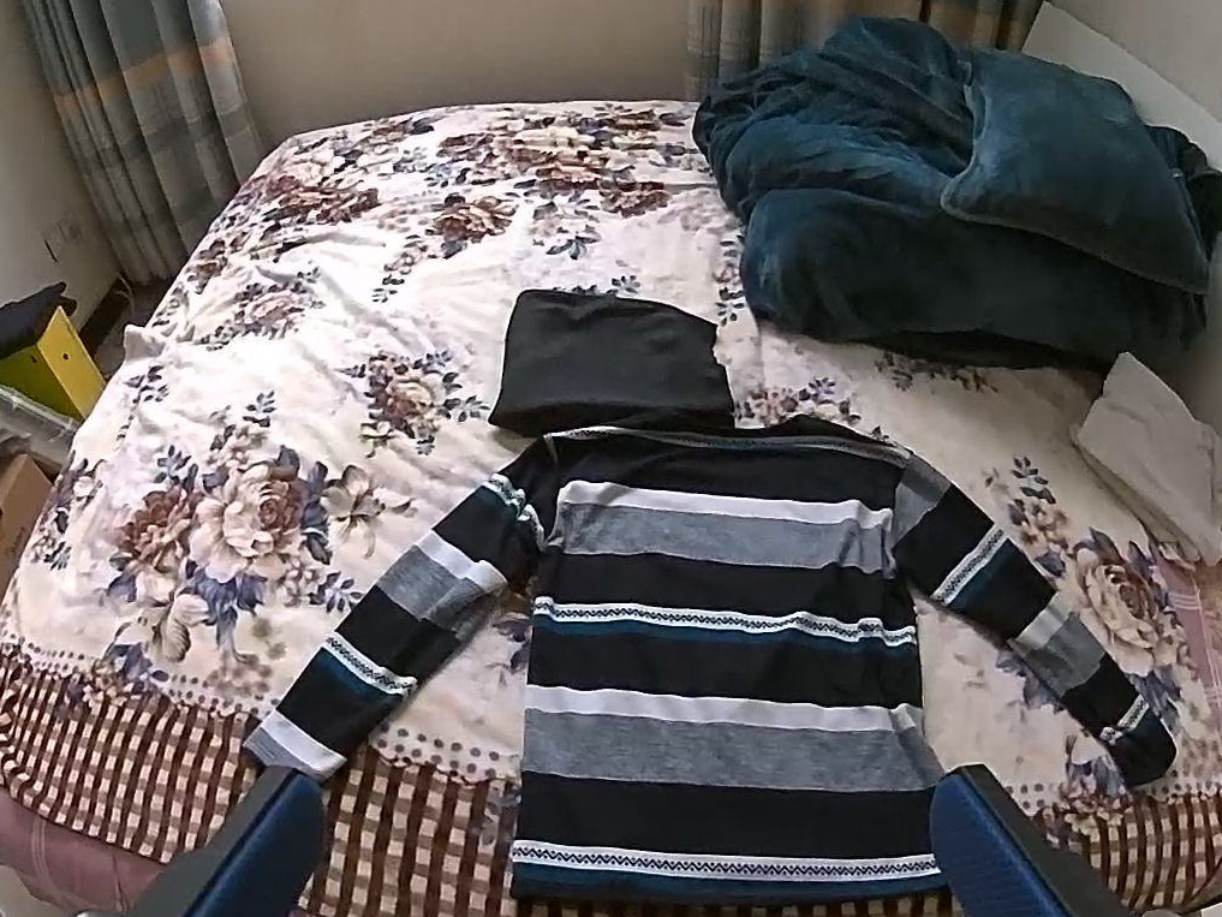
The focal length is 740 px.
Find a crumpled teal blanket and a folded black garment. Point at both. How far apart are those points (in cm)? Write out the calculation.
Crumpled teal blanket: at (969, 196), depth ≈ 79.6 cm
Folded black garment: at (614, 364), depth ≈ 91.3 cm
Gap across the image ≈ 50.9 cm
Depth gap = 91.3 − 79.6 = 11.7 cm
Straight-line distance = √(gap across the image² + depth gap²) = √(50.9² + 11.7²) = 52.2 cm
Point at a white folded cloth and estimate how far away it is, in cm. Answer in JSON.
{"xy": [1160, 454], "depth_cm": 83.5}
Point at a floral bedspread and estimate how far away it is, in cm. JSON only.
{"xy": [284, 412], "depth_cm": 91.2}
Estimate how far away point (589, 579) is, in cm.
77.5
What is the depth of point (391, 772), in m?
0.658
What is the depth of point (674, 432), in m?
0.867
